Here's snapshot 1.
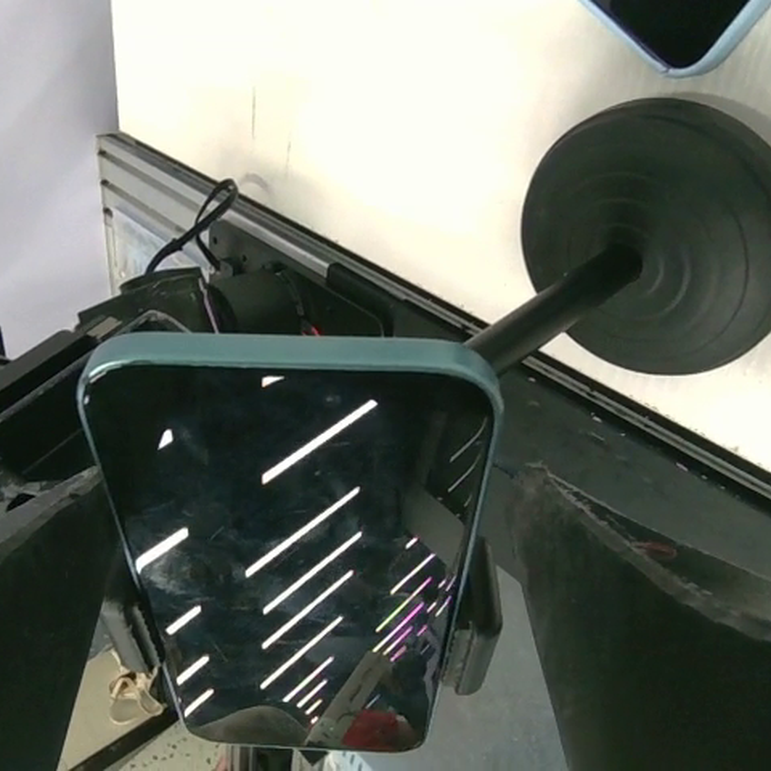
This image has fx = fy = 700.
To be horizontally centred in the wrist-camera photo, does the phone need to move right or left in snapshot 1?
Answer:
right
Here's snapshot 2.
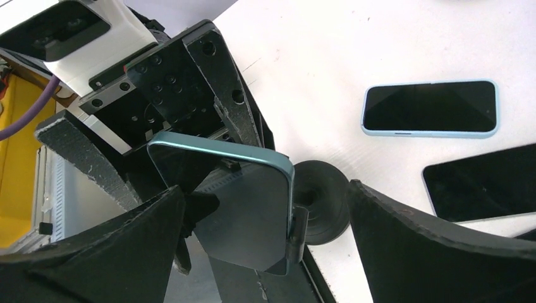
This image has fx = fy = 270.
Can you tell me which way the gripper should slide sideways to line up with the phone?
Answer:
right
